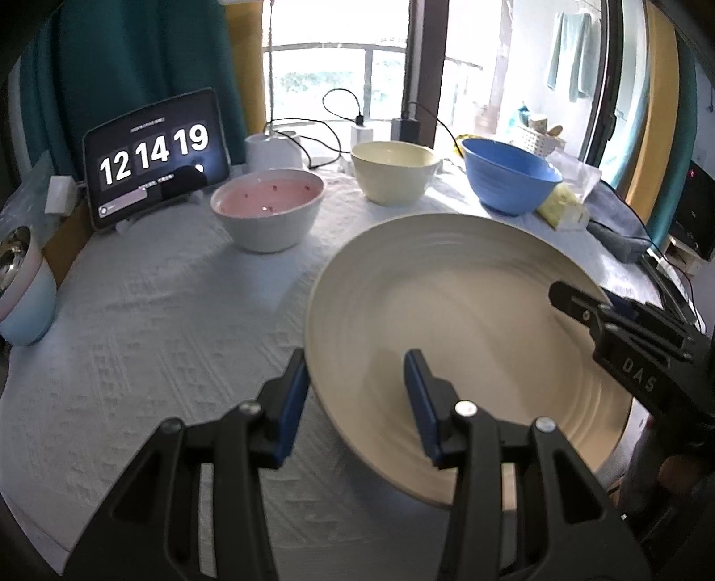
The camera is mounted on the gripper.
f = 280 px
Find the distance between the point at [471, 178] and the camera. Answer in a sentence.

Its depth is about 341 mm.

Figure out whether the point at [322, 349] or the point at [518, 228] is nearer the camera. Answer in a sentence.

The point at [322, 349] is the nearer one.

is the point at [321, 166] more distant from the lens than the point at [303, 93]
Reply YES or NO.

NO

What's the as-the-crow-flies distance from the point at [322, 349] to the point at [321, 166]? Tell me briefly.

roughly 398 mm

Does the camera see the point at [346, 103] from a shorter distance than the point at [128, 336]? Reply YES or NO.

NO

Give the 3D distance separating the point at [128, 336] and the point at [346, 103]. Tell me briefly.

Looks like 2022 mm.

